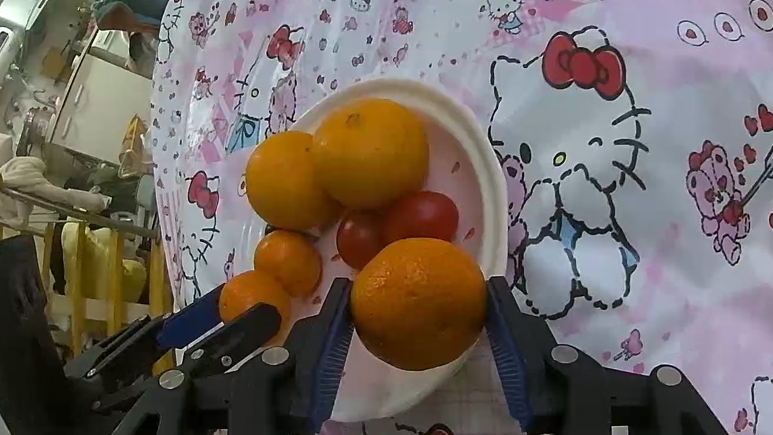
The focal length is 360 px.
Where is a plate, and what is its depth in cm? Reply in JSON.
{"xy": [467, 174], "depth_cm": 17.8}
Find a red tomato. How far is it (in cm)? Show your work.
Location: (421, 214)
Edges: (383, 218), (458, 215)
Span in the image = √((458 − 383)² + (218 − 215)²) = 75 px
Real span ≈ 3.8 cm
Distance = focal length × real span / span in the image = 360 × 3.8 / 75 = 18.2 cm
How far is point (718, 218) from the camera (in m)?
0.113
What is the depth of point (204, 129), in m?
0.324
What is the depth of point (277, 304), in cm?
18.1
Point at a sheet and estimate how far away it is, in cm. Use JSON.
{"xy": [659, 2], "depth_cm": 13.0}
